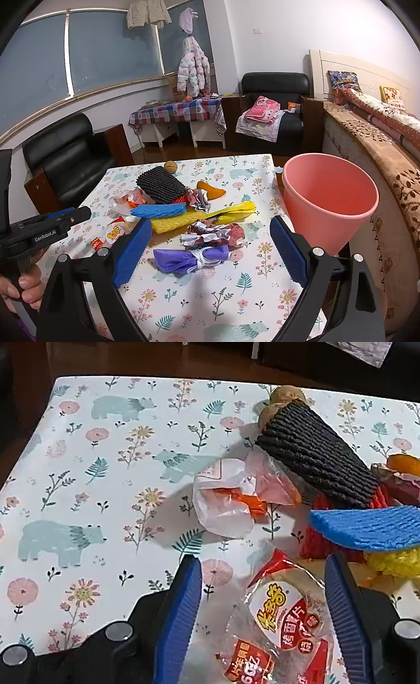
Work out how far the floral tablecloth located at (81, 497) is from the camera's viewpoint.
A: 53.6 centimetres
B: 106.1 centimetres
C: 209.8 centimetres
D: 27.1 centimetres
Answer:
D
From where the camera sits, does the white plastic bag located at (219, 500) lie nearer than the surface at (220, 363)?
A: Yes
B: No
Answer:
A
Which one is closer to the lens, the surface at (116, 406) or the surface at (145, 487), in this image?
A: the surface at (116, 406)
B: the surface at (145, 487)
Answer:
B
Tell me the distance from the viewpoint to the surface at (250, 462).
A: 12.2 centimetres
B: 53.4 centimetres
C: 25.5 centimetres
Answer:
C
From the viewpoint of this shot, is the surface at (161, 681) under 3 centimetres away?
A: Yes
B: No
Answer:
B
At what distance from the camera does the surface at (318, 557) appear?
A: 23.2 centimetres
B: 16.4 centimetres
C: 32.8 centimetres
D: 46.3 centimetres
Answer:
A
